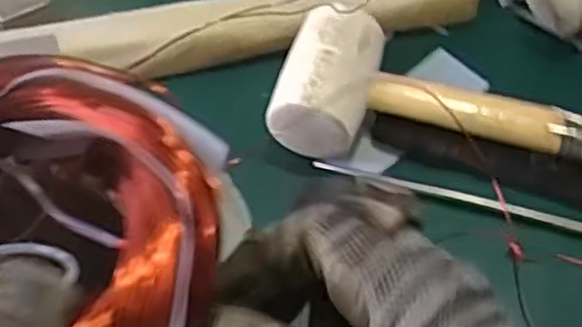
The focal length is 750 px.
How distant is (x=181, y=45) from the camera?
0.492m

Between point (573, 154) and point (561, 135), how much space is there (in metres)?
0.013

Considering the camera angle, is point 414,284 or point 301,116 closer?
point 414,284

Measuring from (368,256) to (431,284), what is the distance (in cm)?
2.0

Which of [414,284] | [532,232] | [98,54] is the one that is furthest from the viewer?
[98,54]

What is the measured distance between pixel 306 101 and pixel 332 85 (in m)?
0.019

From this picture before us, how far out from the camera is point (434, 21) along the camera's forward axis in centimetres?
50.8

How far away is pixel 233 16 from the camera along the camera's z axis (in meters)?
0.496

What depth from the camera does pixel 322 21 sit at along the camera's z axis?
1.509 feet

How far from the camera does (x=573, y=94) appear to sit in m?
0.478

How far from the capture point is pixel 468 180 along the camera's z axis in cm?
44.4

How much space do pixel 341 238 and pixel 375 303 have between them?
2.3 cm

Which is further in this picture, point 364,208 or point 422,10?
point 422,10

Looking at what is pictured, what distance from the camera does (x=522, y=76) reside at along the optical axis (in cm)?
49.4

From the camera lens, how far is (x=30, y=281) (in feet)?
0.593

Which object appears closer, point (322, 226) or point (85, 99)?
point (322, 226)

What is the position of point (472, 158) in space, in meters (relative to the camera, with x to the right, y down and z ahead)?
(0.108, -0.003, 0.444)

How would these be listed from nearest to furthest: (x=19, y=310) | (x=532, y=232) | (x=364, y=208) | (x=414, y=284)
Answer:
(x=19, y=310) → (x=414, y=284) → (x=364, y=208) → (x=532, y=232)

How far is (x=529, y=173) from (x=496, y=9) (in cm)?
15.0

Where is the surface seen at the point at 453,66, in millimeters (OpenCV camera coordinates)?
(107, -64, 494)

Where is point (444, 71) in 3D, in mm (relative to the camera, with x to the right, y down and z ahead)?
(102, -61, 495)

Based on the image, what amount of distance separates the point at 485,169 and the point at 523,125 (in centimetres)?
3.4

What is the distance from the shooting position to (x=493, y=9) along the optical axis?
53.0cm
